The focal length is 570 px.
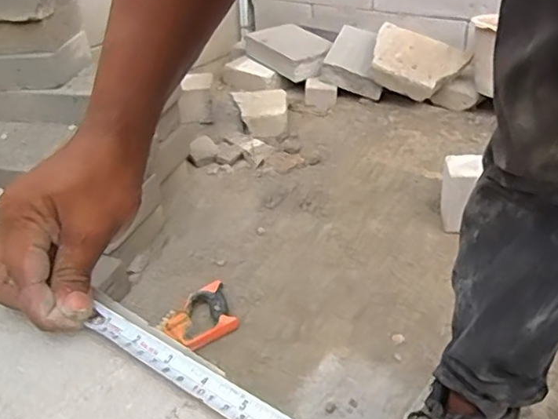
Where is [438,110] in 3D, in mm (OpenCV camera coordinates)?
(515, -321, 1844)

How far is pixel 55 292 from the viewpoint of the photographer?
0.319 metres

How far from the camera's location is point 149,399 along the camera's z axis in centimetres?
28.7

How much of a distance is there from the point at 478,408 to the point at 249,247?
740 mm

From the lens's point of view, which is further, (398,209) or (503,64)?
(398,209)

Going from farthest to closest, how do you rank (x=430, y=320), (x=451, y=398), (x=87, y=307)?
1. (x=430, y=320)
2. (x=451, y=398)
3. (x=87, y=307)

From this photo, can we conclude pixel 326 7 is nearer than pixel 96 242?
No

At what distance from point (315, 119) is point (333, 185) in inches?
17.96

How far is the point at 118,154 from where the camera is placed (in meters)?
0.330

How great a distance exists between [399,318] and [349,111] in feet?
3.287

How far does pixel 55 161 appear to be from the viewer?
1.078ft

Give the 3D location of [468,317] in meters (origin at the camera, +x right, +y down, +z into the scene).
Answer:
(0.183, 0.104, 0.552)

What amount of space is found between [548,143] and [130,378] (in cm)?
30.3

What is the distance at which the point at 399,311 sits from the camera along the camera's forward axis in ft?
3.523

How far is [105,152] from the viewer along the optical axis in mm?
325

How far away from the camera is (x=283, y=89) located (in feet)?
6.305

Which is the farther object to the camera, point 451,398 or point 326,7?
point 326,7

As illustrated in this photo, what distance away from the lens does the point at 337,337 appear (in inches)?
39.97

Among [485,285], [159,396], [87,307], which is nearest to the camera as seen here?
[159,396]

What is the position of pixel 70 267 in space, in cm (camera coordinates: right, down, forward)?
(-11.8, 3.3, 32.4)

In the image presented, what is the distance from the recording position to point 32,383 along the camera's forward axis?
29.9cm

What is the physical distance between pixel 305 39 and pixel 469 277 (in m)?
1.621

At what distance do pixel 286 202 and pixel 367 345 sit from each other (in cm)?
49.6
